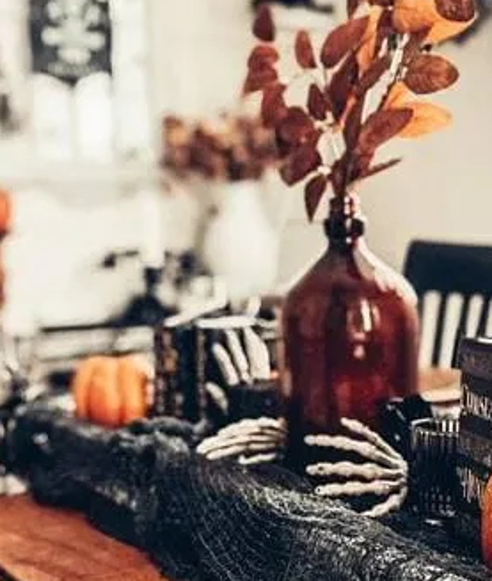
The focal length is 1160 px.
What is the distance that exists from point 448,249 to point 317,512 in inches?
47.3

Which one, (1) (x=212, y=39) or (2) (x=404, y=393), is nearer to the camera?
(2) (x=404, y=393)

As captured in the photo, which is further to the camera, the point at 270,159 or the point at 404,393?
the point at 270,159

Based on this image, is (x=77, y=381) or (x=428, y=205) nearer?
(x=77, y=381)

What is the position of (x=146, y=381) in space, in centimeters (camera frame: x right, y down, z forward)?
(-12, 11, 136)

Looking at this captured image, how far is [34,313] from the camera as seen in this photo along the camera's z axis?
3422 mm

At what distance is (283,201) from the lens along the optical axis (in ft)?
12.5

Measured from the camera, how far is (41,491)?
1.23 meters

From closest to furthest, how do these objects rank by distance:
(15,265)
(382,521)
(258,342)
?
1. (382,521)
2. (258,342)
3. (15,265)

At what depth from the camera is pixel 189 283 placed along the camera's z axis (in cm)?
353

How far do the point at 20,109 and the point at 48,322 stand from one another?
615mm

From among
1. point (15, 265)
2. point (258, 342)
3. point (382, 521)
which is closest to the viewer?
point (382, 521)

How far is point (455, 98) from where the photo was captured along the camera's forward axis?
3352 mm

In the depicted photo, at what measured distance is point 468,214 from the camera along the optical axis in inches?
132

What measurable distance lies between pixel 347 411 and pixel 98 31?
264cm

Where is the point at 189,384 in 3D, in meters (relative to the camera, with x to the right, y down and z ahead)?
(-0.06, 0.10, 1.27)

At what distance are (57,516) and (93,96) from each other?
2455 millimetres

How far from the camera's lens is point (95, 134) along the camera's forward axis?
3.51 meters

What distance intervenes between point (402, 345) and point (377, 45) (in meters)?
0.27

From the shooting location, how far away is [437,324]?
1.98 m

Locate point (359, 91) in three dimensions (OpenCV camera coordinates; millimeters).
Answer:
(99, -172, 1013)

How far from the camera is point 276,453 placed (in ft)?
3.60

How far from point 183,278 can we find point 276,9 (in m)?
0.93
